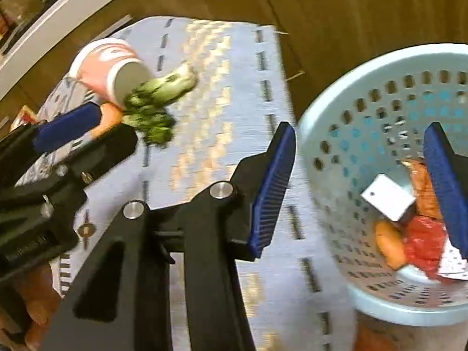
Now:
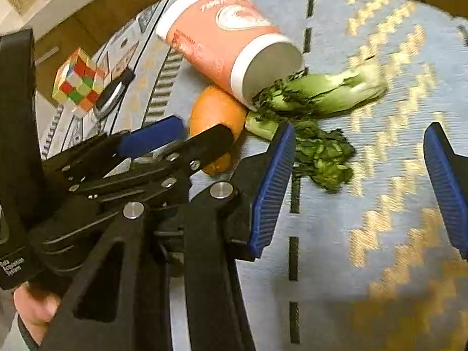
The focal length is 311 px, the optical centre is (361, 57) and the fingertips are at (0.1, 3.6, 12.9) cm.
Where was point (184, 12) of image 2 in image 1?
[85, 58]
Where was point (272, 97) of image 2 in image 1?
[131, 98]
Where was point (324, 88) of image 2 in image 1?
[156, 85]
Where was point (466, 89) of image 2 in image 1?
[251, 70]
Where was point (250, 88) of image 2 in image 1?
[120, 95]
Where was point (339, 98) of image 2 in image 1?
[166, 90]
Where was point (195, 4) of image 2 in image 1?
[91, 52]
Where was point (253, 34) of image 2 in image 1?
[117, 60]
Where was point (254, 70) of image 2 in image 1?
[119, 82]
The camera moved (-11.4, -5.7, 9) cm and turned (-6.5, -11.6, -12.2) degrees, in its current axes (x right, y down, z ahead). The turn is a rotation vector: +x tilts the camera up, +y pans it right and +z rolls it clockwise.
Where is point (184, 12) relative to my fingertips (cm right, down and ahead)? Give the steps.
In image 1: (85, 58)
Lens distortion: too large to triangulate
Estimated depth ~ 21.0 cm
Right of the camera ~ -13.6 cm
Down from the camera ~ -3.5 cm
From the fingertips = (right, down, depth) - fingertips = (-13.6, -3.5, 21.0) - (0.1, 3.6, 12.9) = (-13.7, -7.1, 8.1) cm
Would closing now pinch that exact spot? no
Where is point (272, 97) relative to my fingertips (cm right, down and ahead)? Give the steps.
In image 1: (131, 98)
Lens distortion: significant, but it mostly cancels in the depth
With the camera's turn undone = (131, 98) rotated by (6.5, 11.6, 12.2) degrees = (217, 22)
Disparity in y = 22 - 97 = -75 px
Pixels from centre = 22 - 57 = -35 px
Depth = (focal length * move down - pixels from centre * move ahead) / disparity = (311 * (-5.7) - (-35) * 9) / (-75) = (-1772.7 - (-315)) / (-75) = -1457.7 / (-75) = 19.4 cm
Right of the camera ~ -5.8 cm
Down from the camera ~ 2.6 cm
From the fingertips = (right, down, depth) - fingertips = (-5.8, 2.6, 19.4) - (0.1, 3.6, 12.9) = (-5.9, -1.0, 6.5) cm
Would closing now pinch that exact spot? no
